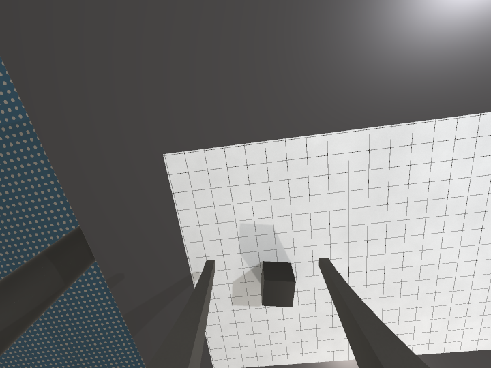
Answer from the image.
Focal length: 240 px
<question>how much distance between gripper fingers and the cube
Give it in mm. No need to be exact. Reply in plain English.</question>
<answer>Distance is 98 mm.</answer>
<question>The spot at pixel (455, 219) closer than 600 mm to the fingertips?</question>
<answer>yes</answer>
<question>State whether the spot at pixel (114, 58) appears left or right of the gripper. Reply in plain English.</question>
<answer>Left, I think.</answer>
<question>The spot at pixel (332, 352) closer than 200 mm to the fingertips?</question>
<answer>no</answer>
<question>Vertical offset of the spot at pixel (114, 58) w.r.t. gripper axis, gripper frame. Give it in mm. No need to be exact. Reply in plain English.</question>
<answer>Offset is 141 mm up.</answer>
